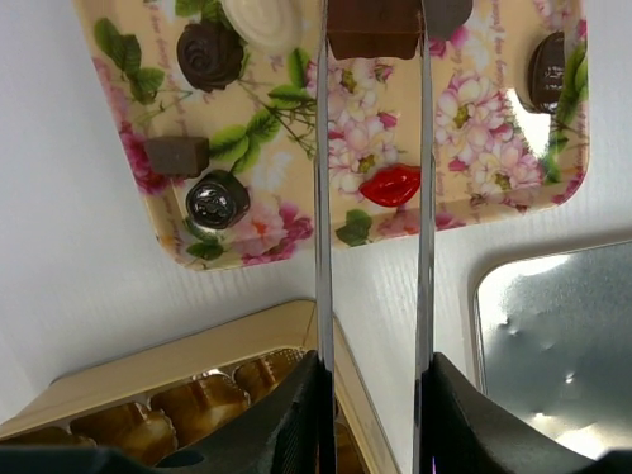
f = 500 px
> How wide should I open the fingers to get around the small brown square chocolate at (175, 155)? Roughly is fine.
17 mm
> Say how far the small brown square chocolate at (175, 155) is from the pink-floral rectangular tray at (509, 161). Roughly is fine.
159 mm
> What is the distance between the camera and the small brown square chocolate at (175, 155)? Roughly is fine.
223 mm
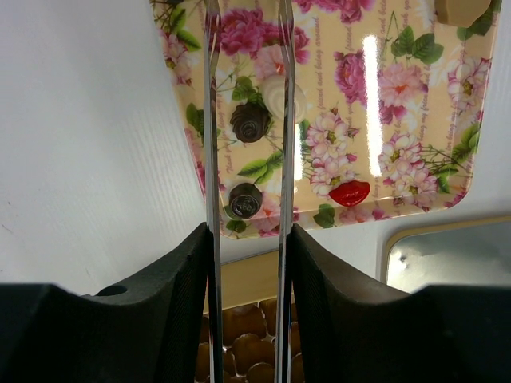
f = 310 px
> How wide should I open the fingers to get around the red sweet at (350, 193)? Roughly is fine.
20 mm
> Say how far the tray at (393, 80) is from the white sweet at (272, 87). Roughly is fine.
87 mm
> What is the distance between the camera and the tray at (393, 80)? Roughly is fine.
222 mm
